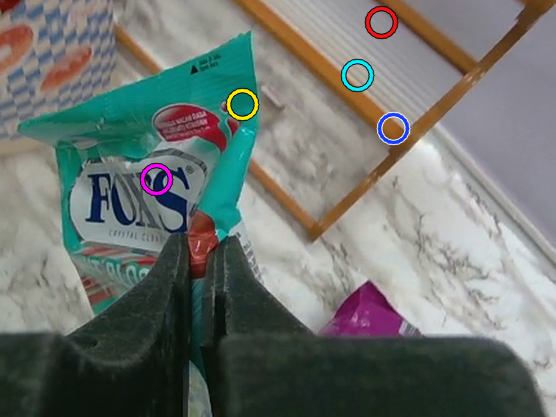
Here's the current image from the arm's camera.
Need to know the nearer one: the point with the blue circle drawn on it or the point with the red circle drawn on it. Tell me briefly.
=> The point with the blue circle drawn on it.
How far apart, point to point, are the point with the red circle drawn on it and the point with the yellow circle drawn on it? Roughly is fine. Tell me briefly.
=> My estimate is 41 cm.
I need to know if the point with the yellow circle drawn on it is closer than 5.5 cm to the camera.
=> No.
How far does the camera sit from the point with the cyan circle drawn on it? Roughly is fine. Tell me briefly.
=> About 51 cm from the camera.
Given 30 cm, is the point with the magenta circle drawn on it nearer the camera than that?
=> Yes.
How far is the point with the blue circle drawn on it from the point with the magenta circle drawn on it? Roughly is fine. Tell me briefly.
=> Looks like 31 cm.
